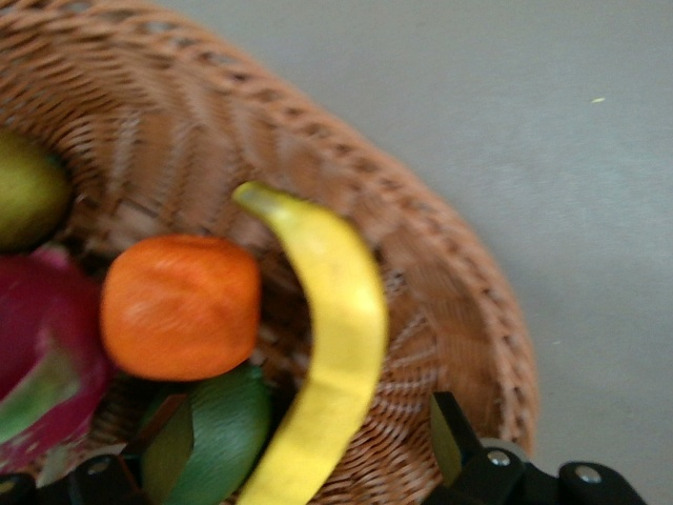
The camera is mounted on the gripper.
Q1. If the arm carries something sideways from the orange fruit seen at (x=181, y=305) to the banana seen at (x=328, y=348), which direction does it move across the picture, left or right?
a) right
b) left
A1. a

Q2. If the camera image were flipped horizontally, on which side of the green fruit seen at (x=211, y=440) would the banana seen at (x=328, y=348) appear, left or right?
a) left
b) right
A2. a

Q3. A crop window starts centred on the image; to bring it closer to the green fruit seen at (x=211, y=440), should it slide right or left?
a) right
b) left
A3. b

